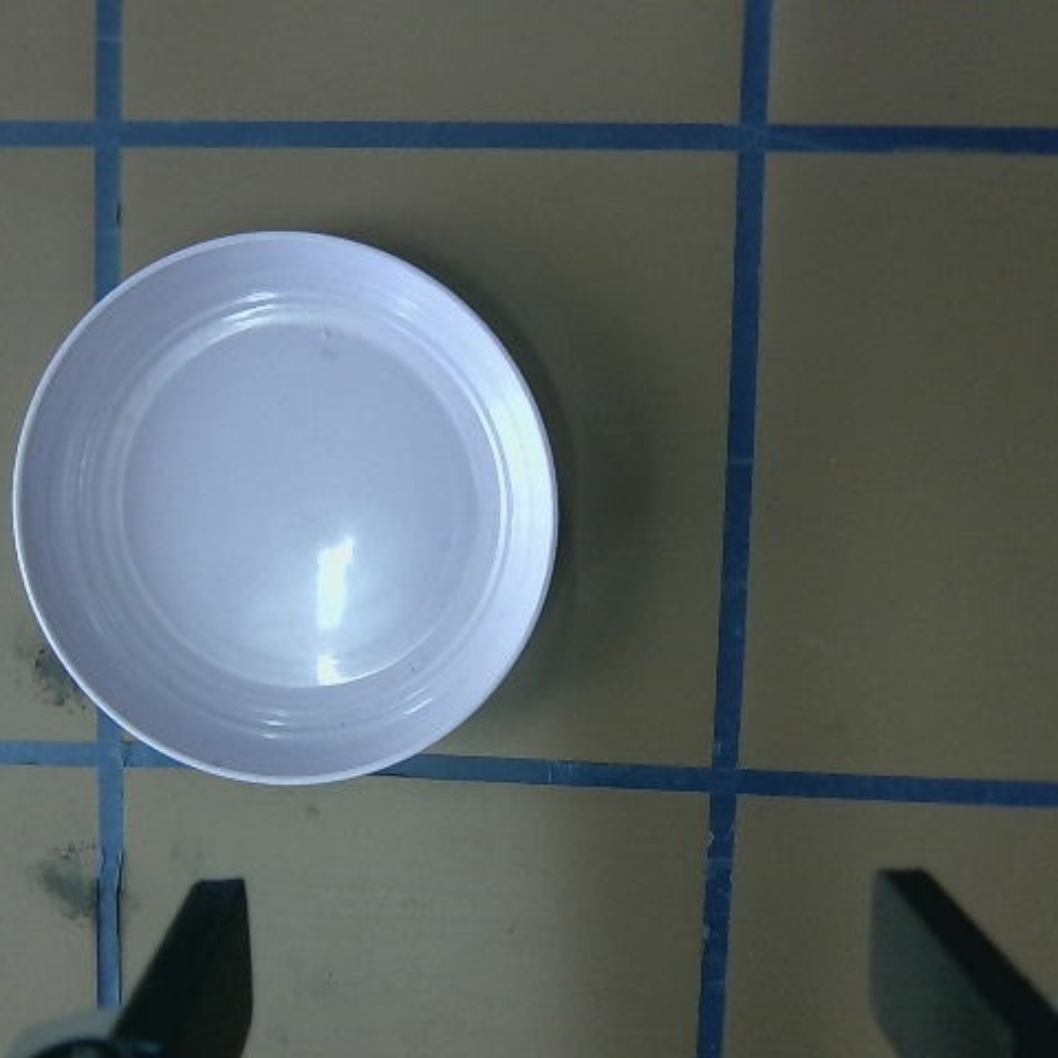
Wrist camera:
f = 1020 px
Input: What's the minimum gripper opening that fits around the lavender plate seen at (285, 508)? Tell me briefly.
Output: Close to 0.200 metres.
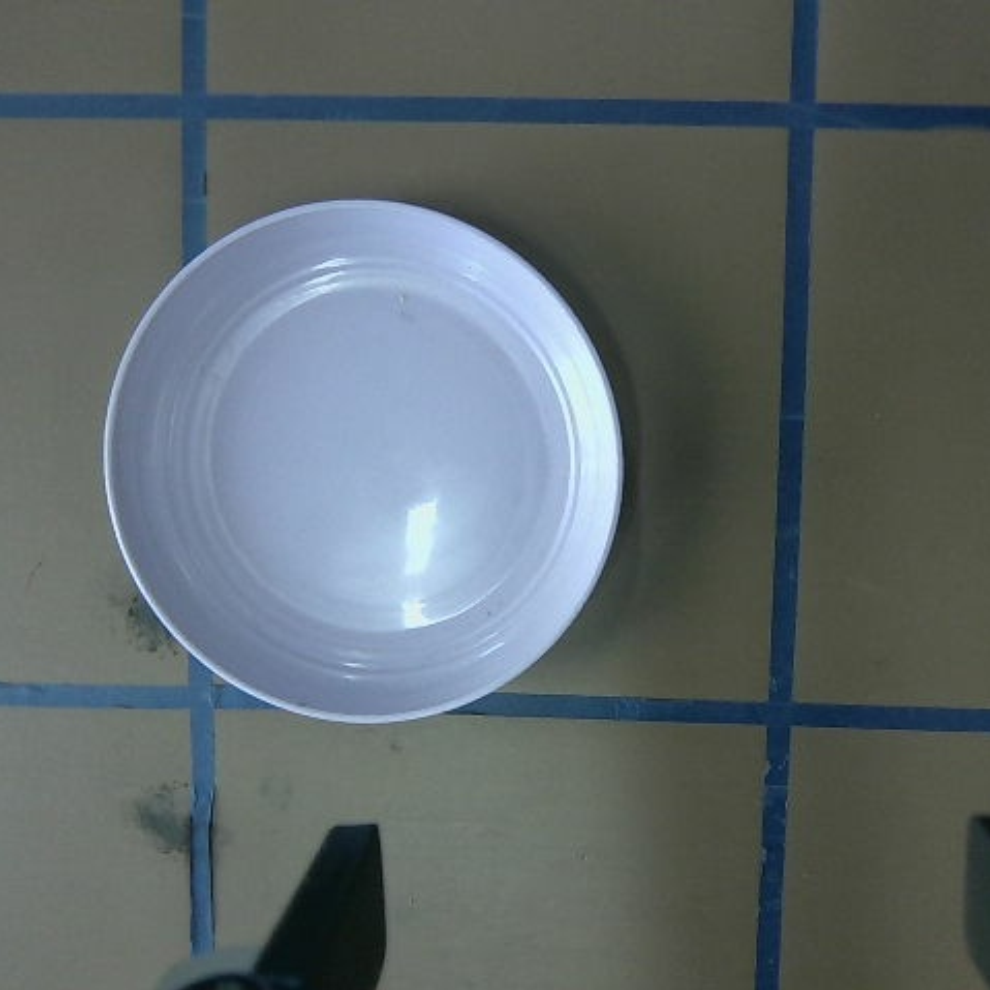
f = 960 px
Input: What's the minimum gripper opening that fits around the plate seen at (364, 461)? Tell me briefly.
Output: Close to 0.202 metres.
